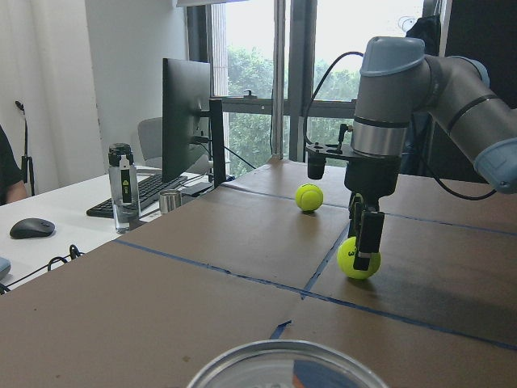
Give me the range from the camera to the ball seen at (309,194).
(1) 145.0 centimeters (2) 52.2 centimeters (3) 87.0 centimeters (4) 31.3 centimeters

(3)

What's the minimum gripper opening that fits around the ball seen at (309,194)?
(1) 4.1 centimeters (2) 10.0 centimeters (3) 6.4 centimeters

(3)

